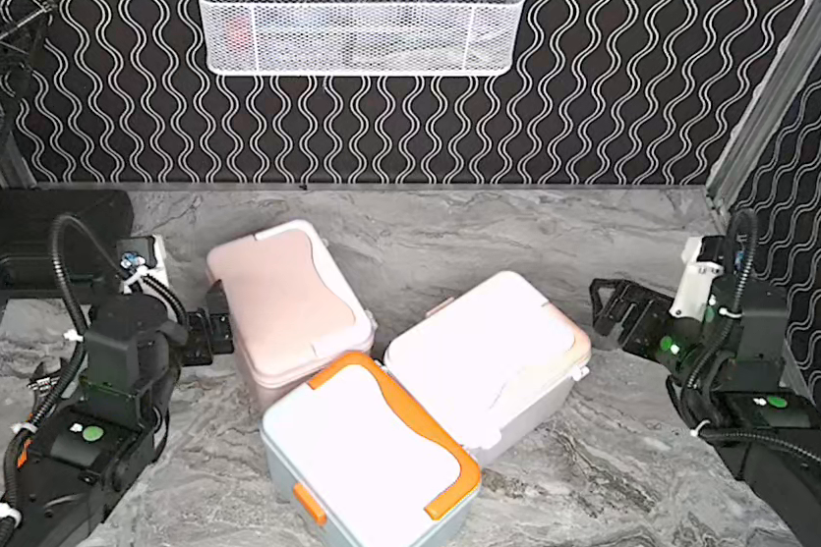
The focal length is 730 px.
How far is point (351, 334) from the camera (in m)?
0.88
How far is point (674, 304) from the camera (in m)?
0.75
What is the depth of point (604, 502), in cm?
89.8
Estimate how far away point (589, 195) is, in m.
1.23
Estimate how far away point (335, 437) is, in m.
0.79
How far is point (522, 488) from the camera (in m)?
0.91
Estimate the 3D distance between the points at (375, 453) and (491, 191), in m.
0.60
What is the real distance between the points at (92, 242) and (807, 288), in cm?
97.3
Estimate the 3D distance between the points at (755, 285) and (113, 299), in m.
0.55
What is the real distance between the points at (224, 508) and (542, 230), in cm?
65.2
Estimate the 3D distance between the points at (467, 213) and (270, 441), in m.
0.57
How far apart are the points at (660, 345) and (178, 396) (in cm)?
60.2
